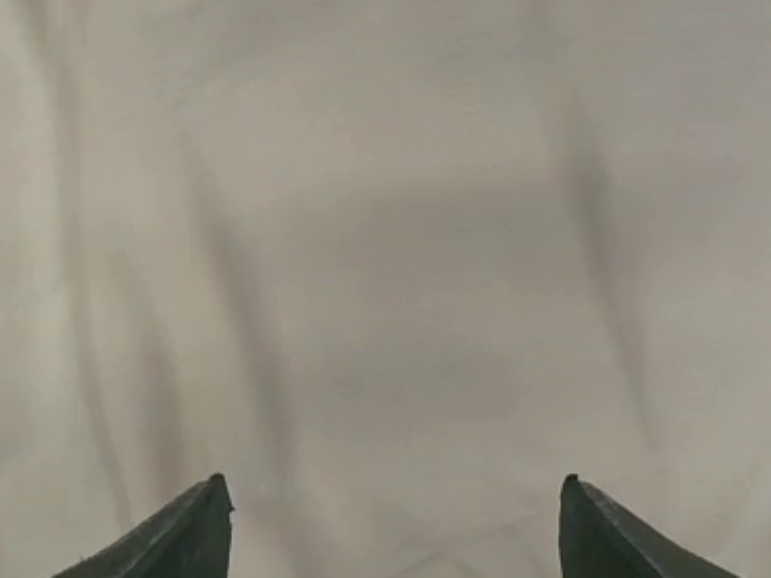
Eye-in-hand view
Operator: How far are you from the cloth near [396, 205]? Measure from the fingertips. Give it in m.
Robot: 0.105
